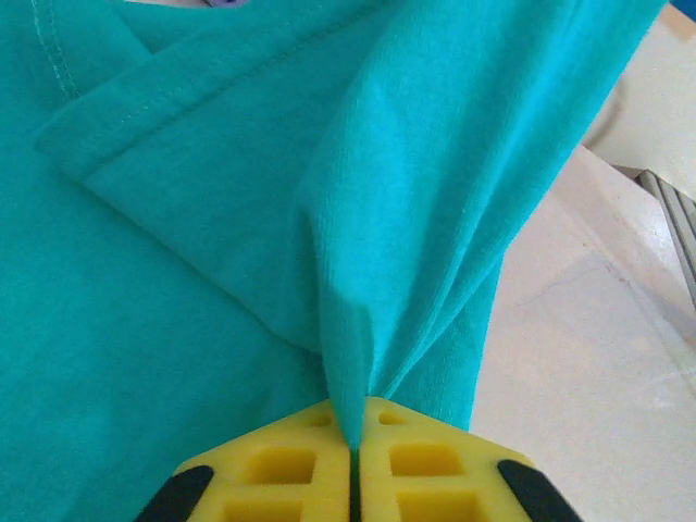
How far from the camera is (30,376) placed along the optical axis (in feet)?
0.366

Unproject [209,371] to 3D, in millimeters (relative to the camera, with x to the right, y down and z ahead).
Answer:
(-41, 33, 125)

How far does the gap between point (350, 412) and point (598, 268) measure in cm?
28.1

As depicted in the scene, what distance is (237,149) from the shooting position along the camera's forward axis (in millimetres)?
123

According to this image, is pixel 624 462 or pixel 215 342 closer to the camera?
pixel 215 342

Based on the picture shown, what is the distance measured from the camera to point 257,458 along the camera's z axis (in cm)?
6.9

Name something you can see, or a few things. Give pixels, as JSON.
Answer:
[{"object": "cloth", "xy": [359, 326]}]

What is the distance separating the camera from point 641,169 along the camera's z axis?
0.495m

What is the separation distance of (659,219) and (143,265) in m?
0.467

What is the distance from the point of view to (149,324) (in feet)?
0.419

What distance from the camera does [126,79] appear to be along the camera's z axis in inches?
4.87

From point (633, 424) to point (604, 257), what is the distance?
135 mm

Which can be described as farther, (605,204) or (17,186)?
(605,204)

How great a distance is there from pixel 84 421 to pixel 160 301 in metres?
0.037

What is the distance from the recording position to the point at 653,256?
0.355 meters

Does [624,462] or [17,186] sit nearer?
[17,186]

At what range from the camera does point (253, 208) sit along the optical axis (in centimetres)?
12.7

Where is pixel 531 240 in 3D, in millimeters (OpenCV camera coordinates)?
(119, -13, 279)
